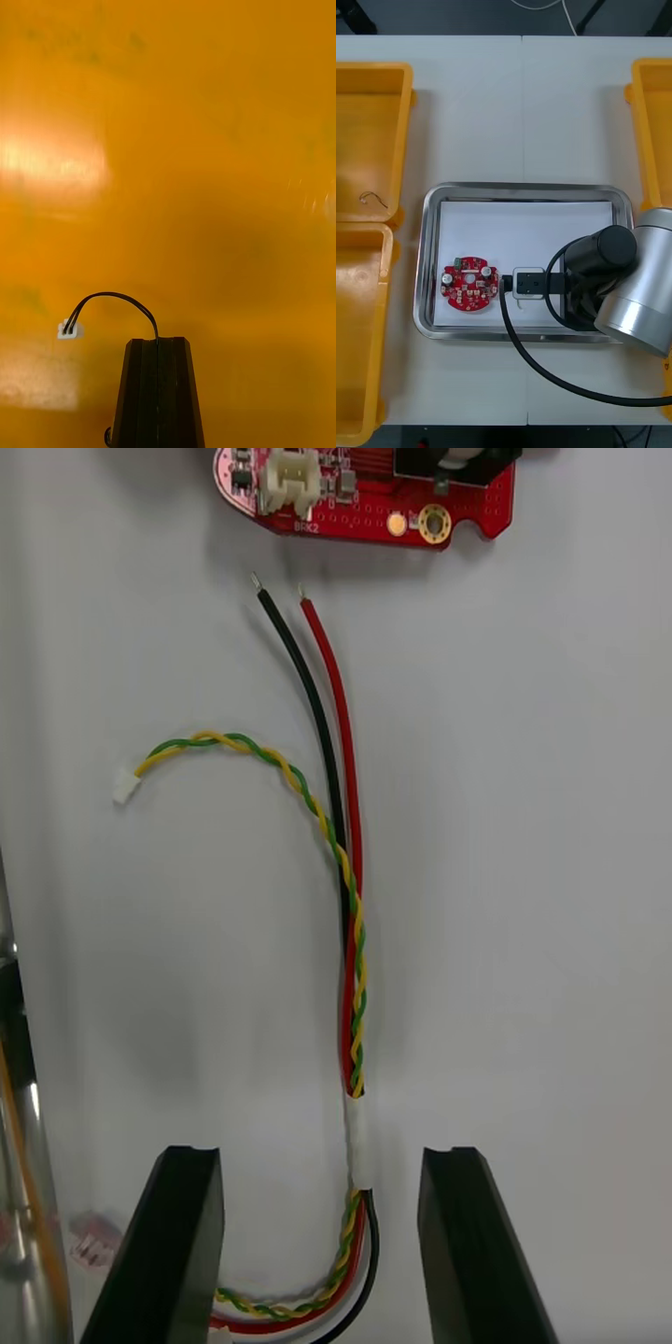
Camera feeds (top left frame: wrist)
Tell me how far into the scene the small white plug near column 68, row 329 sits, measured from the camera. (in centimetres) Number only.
11.5

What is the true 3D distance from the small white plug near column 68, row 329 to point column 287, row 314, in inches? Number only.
3.8

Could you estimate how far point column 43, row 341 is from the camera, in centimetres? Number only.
11.5

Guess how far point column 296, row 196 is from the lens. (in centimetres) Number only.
12.0

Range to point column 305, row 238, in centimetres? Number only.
12.2

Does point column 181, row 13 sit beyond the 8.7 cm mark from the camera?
yes

